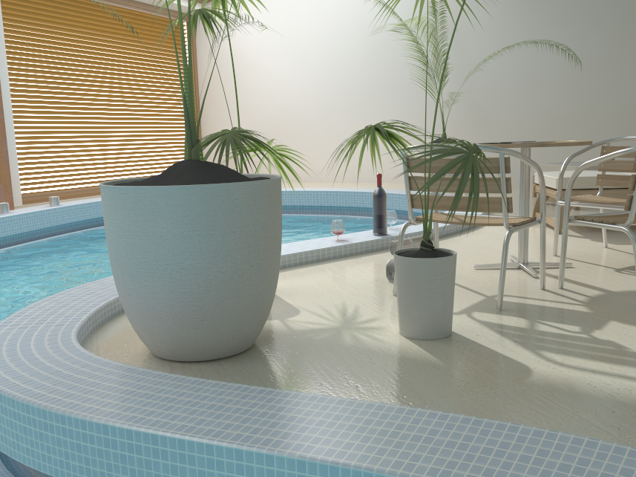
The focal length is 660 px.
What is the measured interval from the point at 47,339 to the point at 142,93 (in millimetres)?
9411

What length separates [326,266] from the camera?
405cm

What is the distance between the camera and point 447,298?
2.53 m

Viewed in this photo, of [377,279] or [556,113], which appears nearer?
[377,279]

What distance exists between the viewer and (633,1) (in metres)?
8.96

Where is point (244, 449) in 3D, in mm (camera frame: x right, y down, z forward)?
(-171, 493, 1528)

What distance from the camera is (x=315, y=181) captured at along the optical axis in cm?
1146

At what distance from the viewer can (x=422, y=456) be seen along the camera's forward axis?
4.77 ft

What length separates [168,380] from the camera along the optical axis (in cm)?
198

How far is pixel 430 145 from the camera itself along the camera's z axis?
88.8 inches

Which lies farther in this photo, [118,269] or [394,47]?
[394,47]

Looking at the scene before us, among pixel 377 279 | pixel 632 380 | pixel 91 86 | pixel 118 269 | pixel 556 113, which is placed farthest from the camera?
pixel 91 86

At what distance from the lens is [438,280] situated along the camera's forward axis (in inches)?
98.0

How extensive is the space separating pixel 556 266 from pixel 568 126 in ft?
21.0

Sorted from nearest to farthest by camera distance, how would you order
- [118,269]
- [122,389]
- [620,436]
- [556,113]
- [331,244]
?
[620,436]
[122,389]
[118,269]
[331,244]
[556,113]

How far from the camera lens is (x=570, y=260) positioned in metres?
3.99

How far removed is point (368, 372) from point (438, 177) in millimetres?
690

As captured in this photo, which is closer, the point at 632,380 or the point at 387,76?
the point at 632,380

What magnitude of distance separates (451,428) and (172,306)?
1063 mm

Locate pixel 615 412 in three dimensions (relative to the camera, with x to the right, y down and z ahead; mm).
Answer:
(836, 489, 1832)

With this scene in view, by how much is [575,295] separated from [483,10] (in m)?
7.70

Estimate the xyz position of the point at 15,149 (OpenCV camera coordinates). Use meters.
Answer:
(-3.84, -1.13, 8.42)

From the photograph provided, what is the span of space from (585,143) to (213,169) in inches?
82.8
